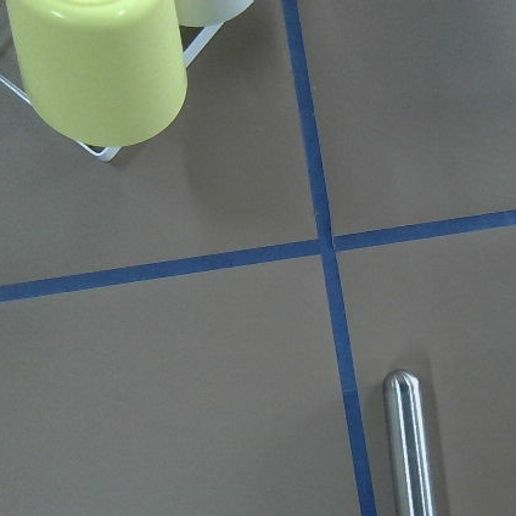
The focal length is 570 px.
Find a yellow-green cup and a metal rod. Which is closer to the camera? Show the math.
Yellow-green cup: at (102, 69), depth ≈ 23.0 cm
Metal rod: at (414, 495), depth ≈ 34.5 cm
Compare the depths: 23.0 < 34.5
Answer: yellow-green cup
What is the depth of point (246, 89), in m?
0.355
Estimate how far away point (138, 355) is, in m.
0.347
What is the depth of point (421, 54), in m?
0.361
